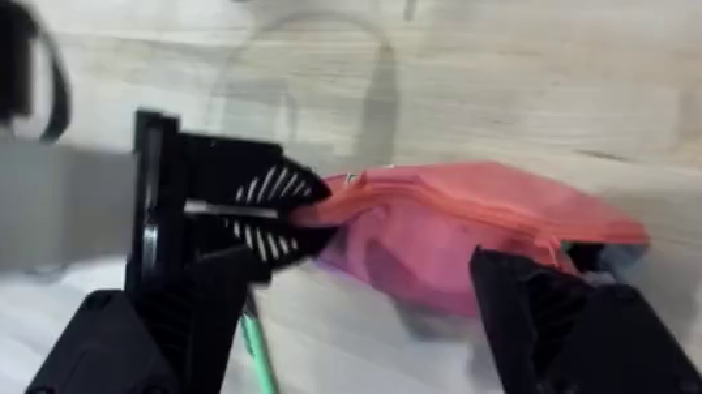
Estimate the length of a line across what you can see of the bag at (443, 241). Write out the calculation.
Real span: about 18.8 cm
Edges: (328, 247), (646, 231)
Span in the image = sqrt((646 - 328)^2 + (247 - 231)^2) = 318 px
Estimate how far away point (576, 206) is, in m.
0.25
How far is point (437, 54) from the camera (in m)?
0.35
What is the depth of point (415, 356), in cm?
35.2
